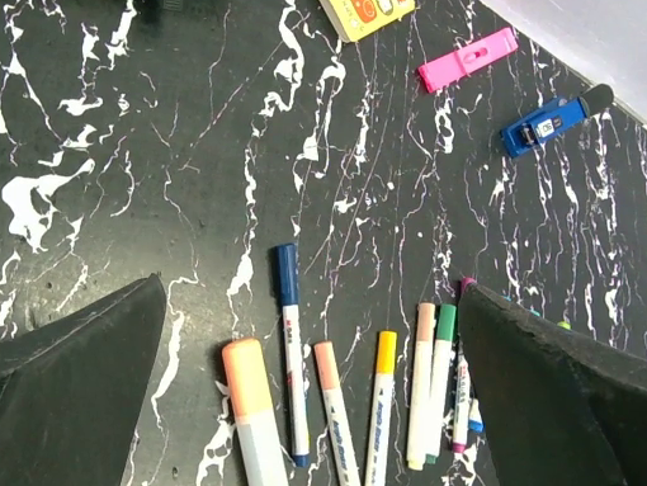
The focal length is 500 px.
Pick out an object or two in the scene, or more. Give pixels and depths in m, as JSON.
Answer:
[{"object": "green cap", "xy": [444, 322], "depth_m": 0.407}, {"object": "dark blue cap", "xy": [286, 274], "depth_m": 0.321}, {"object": "yellow cap", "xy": [386, 350], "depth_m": 0.365}, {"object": "orange cap", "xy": [245, 377], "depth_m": 0.287}, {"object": "peach cap", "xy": [325, 361], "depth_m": 0.333}]

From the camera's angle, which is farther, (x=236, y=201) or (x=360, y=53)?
(x=360, y=53)

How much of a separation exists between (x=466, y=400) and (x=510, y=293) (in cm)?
12.3

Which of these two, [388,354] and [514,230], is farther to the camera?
[514,230]

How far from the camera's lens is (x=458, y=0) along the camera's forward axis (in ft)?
1.672

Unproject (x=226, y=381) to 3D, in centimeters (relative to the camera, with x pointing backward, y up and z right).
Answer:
(-29.9, -8.3, -5.8)

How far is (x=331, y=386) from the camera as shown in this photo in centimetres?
33.2

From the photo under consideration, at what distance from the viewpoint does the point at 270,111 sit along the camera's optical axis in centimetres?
34.8

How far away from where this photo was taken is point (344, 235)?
14.55 inches

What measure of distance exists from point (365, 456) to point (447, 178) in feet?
0.801

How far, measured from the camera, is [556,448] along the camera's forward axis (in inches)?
3.53

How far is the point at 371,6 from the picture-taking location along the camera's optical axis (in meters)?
0.412

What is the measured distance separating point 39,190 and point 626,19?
63.2 cm

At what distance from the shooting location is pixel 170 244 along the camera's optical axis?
0.292m

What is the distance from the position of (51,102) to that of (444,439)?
0.361 meters

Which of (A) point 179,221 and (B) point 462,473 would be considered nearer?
(A) point 179,221

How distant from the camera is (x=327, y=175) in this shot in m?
0.369

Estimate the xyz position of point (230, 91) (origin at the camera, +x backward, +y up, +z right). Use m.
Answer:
(-0.331, 0.102, -0.063)
